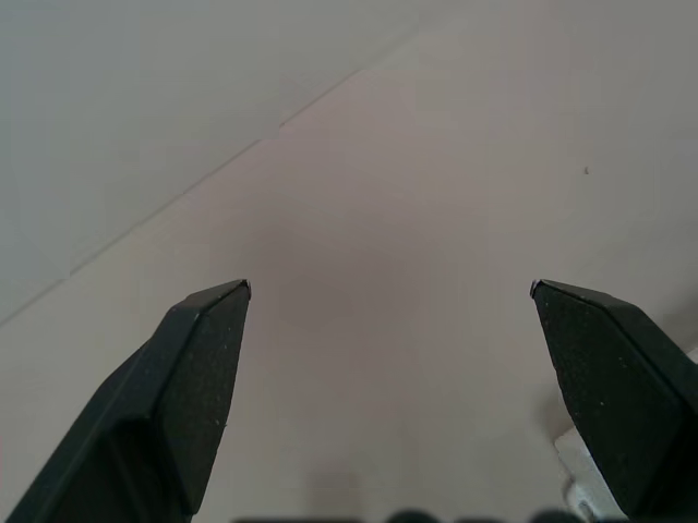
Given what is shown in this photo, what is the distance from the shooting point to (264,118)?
10.83 inches

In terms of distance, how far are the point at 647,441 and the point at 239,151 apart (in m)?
0.253

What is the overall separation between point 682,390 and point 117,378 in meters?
0.082

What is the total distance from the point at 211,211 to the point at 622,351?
9.06 inches

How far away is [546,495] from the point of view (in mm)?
181

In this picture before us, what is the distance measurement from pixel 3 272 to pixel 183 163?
0.402 feet

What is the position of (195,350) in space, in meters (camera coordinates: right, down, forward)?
(-0.025, 0.014, 0.069)

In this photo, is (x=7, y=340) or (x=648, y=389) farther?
(x=7, y=340)

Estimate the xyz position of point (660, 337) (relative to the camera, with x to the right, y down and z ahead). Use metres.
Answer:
(0.050, 0.012, 0.069)

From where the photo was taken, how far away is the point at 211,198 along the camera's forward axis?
0.259 m

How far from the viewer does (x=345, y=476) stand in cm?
18.2

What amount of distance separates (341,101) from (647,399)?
25.0 centimetres

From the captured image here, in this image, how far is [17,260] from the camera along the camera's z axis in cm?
25.3

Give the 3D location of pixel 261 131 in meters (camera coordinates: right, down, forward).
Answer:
(-0.056, -0.083, 0.272)

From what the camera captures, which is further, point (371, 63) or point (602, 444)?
point (371, 63)

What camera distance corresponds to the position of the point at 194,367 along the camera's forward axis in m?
0.069

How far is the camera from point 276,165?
26.4 cm

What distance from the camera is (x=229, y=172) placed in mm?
264

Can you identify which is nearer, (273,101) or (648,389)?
(648,389)

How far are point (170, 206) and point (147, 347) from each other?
0.696 ft

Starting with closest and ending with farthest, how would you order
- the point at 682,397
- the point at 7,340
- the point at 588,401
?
the point at 682,397 < the point at 588,401 < the point at 7,340

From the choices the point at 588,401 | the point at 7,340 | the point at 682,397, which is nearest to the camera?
the point at 682,397

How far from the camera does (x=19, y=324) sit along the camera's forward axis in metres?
0.240
